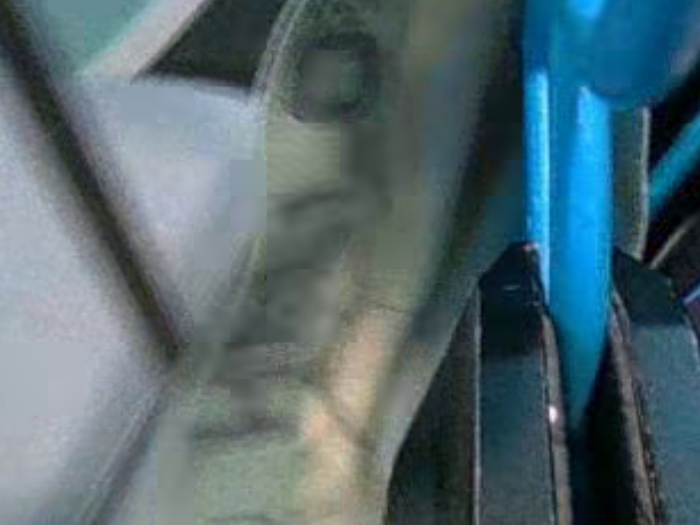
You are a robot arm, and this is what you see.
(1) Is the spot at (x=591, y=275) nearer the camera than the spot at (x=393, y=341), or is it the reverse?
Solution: Going with the spot at (x=591, y=275).
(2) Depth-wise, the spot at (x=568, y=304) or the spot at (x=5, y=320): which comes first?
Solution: That's the spot at (x=568, y=304).
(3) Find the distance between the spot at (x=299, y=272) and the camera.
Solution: The spot at (x=299, y=272) sits about 13.9 cm away.
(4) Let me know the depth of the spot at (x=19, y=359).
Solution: Maybe 75.4 cm.
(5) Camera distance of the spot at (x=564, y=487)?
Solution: 6.9 cm, roughly.
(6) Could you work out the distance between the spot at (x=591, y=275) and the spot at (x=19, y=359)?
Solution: Straight line: 73.0 cm.
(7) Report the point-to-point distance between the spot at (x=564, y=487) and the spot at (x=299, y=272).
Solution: Approximately 7.5 cm.
